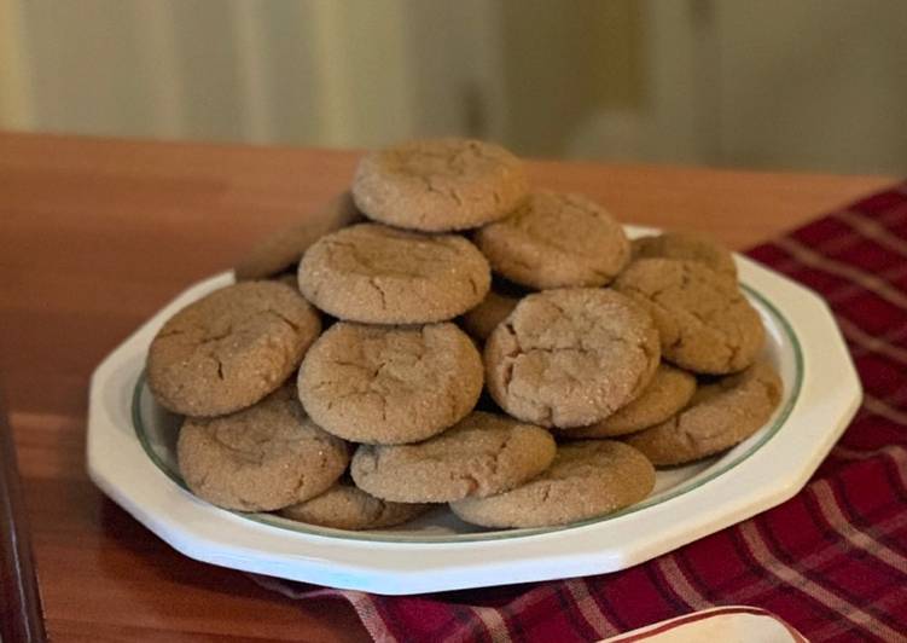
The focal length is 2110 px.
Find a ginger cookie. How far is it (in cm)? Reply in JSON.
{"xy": [457, 462], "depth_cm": 70.8}
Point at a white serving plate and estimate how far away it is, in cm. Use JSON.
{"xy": [455, 542], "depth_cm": 70.6}
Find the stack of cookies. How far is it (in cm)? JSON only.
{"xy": [423, 366], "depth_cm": 72.8}
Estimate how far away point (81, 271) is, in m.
0.966
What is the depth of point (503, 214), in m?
0.780
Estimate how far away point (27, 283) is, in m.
0.955
